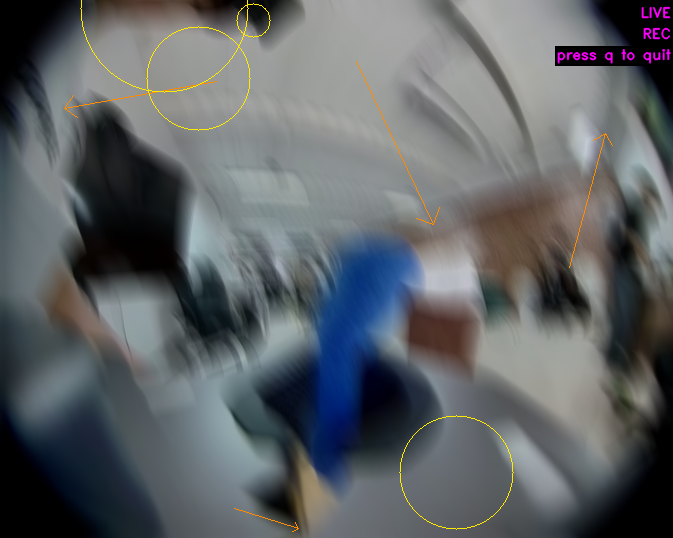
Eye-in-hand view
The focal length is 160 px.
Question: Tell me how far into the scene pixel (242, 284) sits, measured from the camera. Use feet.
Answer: Roughly 7.8 ft

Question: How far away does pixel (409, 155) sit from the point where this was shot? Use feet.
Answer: Roughly 6.8 ft

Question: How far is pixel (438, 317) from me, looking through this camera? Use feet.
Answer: Roughly 2.3 ft

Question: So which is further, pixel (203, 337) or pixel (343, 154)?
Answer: Pixel (343, 154)

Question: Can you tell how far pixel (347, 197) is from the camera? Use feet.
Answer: Roughly 11.3 ft

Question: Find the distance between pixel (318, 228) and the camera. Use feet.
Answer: Roughly 15.8 ft

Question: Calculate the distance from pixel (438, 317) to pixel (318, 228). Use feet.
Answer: Roughly 14.7 ft

